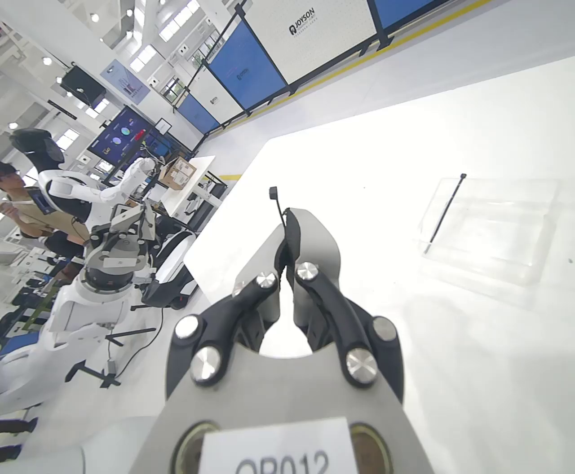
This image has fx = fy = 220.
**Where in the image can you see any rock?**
I don't see any rock in this image.

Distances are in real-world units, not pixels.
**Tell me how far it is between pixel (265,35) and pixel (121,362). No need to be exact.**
It's about 400 cm.

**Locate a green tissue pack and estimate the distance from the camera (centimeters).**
I don't see a green tissue pack.

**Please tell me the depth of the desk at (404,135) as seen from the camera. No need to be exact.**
Roughly 38 cm.

